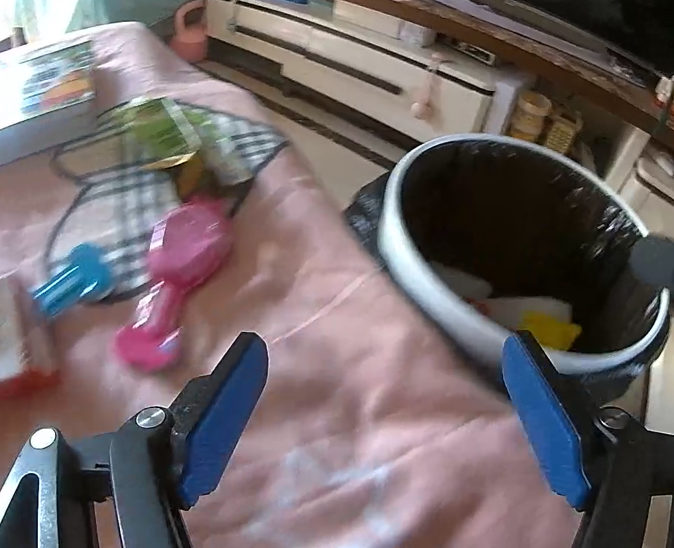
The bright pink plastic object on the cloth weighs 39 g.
Could you estimate how far the spot at column 69, row 283 is from the camera? Roughly is fine. Don't use digits.

one hundred eighty-eight millimetres

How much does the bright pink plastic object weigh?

The bright pink plastic object weighs 39 g.

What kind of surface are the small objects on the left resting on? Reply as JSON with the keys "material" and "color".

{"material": "cloth", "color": "pink"}

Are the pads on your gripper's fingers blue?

Yes, the pads on both of your gripper's fingers are blue.

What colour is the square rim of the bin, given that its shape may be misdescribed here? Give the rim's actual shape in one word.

Round

Tell me: the green wrapper at column 162, row 127 or the round bin at column 434, row 286, which is nearer the camera?

the round bin

